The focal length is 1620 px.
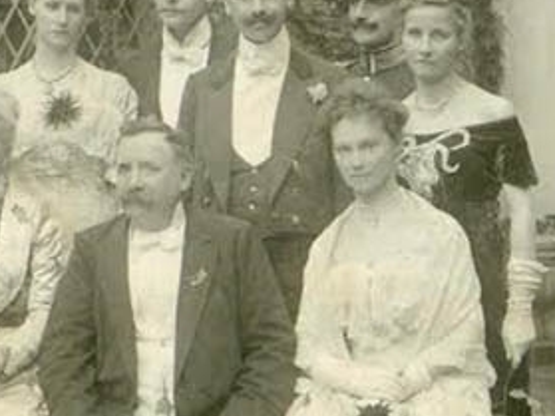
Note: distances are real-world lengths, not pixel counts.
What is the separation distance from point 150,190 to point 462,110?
924 millimetres

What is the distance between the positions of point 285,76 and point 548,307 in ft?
16.1

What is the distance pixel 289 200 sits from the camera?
480 cm

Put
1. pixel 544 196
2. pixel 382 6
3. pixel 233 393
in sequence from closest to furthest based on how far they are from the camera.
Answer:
pixel 233 393 < pixel 382 6 < pixel 544 196

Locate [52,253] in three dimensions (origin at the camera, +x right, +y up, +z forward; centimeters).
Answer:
(-63, -13, 453)

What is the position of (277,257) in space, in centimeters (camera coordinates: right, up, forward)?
(0, -15, 489)

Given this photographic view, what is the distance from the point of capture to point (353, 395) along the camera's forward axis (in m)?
4.11

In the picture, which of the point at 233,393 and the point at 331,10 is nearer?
the point at 233,393

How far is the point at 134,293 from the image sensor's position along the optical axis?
4.31 metres

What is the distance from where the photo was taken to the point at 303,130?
191 inches

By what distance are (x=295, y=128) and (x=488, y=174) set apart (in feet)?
2.06

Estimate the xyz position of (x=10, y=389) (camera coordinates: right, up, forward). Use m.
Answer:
(-0.74, -0.50, 4.44)

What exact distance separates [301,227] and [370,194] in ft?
1.97

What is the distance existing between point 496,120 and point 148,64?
4.21 ft

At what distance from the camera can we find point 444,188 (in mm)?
4517

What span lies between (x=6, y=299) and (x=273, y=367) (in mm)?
785

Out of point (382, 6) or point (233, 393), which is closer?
point (233, 393)

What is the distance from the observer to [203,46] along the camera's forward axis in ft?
17.0

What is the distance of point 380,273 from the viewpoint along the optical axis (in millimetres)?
4140

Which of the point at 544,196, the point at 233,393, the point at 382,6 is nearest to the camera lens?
the point at 233,393

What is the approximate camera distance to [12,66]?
10327 millimetres

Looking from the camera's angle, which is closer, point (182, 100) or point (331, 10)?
point (182, 100)

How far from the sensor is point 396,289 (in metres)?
4.12
